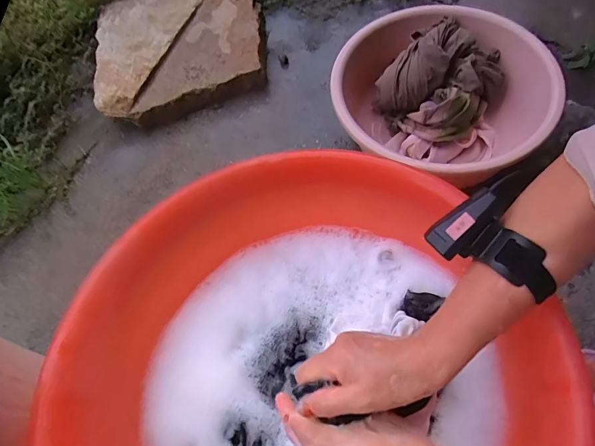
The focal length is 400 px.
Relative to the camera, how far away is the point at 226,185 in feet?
1.727

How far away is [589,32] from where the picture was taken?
88.5cm

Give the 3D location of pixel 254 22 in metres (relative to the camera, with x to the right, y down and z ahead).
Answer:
(-0.091, -0.439, 0.902)

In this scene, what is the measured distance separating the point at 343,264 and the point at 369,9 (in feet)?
2.275

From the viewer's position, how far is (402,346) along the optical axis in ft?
1.072

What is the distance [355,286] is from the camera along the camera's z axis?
563mm

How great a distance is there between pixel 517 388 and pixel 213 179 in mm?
429

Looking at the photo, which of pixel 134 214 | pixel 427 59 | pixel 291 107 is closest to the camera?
pixel 427 59

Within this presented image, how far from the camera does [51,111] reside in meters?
0.935

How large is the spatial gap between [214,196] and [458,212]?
1.015 feet

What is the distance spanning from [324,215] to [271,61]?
0.485 meters

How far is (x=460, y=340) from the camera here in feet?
1.031

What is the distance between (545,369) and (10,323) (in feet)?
2.475

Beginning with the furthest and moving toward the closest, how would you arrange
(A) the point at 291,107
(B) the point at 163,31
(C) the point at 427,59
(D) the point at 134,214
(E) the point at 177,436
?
(B) the point at 163,31, (A) the point at 291,107, (D) the point at 134,214, (C) the point at 427,59, (E) the point at 177,436

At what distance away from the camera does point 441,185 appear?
471 mm

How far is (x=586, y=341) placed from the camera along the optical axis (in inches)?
20.60

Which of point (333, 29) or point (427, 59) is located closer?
point (427, 59)

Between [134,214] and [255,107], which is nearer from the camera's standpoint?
[134,214]

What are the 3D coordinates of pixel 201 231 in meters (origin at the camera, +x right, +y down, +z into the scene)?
(-0.125, 0.012, 0.546)

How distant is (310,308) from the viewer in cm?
55.6

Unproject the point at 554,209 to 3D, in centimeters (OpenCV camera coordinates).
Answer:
(20.2, -1.1, 29.8)

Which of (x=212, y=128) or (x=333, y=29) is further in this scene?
(x=333, y=29)

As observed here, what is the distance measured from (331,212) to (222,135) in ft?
1.144
